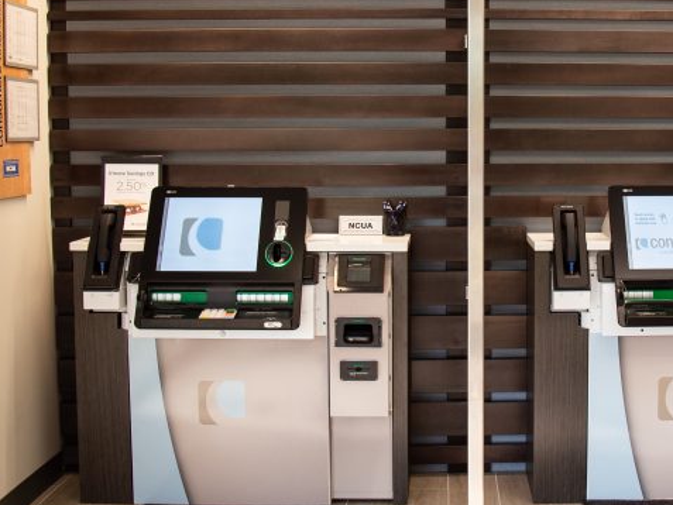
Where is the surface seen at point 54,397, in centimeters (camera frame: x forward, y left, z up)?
(484, 136, -70)

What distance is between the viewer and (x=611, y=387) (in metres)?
4.07

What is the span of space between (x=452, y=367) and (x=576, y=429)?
0.71 meters

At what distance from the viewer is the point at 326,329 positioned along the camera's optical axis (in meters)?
4.12

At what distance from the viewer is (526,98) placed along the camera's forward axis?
4.46 meters

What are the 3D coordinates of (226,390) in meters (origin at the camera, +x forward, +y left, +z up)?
(4.23, 0.47, -0.60)

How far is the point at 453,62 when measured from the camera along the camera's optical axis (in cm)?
449

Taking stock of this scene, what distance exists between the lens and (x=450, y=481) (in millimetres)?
4507

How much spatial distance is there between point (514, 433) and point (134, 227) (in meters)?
2.09

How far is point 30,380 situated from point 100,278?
2.41ft

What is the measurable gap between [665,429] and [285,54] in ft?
8.43

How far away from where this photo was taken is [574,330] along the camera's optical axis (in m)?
4.09

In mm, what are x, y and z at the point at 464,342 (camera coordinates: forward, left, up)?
(4568, -639, -444)

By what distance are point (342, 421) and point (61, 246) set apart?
66.7 inches

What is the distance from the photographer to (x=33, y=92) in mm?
4506

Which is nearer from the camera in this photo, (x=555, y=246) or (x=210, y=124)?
(x=555, y=246)

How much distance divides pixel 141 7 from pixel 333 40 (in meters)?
0.98

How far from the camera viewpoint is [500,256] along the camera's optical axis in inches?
179

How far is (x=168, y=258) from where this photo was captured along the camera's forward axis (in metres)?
4.08
